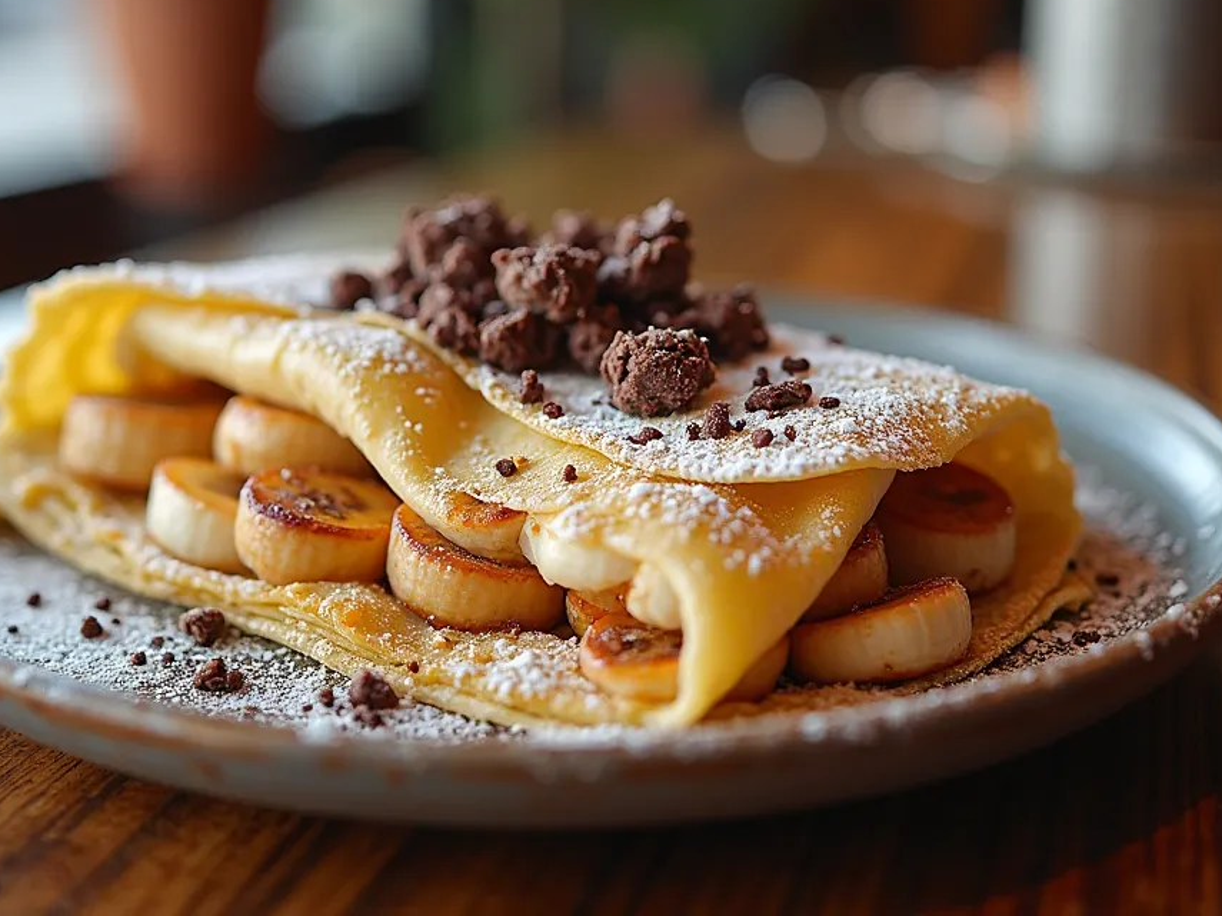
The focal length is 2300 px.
Depth-wise, the terracotta pot or the folded crepe seen at (x=452, y=459): which comes first?
the folded crepe

Guess how far the chocolate chunk seen at (x=656, y=370) is from the lens. Measure in inches. Round it. Don't use digits.
fifteen inches

How far away does the banana slice seen at (x=659, y=662) sit from the point where this was shot, in inches? Round it. Don't use digits.
fourteen inches

How far does the camera sit from the dessert, in inches? Round it. Don't use digits.
fifteen inches

